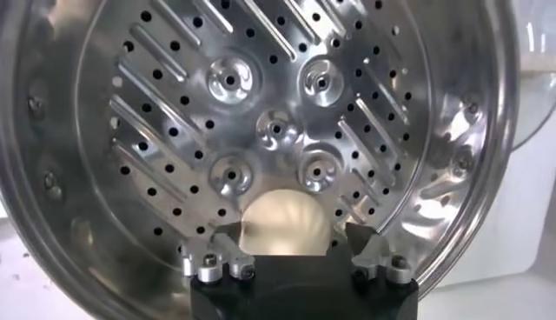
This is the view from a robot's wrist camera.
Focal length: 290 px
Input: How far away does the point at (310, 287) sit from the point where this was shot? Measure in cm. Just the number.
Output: 13.9
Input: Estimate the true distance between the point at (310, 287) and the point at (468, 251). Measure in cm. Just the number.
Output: 50.4
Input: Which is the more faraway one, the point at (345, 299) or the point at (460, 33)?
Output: point at (460, 33)
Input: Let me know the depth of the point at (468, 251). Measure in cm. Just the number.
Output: 51.0
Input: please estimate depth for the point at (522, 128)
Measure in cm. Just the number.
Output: 46.6
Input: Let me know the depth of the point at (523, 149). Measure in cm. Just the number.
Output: 47.9
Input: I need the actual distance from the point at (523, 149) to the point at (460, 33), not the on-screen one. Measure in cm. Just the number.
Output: 40.8
